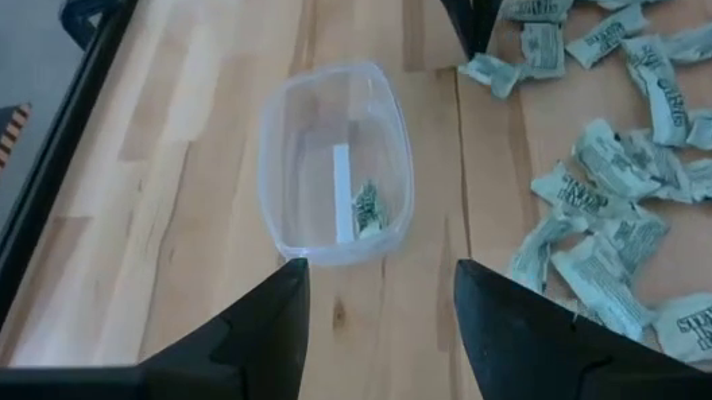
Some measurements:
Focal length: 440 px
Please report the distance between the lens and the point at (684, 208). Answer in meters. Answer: Approximately 0.257 m
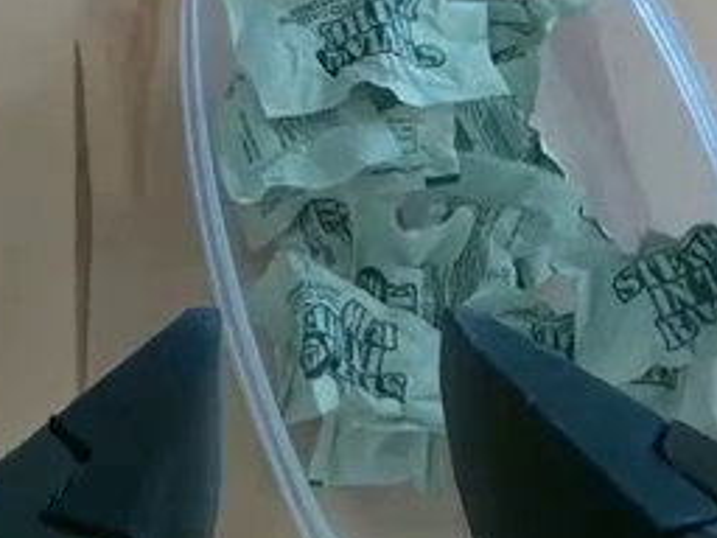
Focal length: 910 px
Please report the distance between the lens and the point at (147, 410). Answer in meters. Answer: Approximately 0.076 m
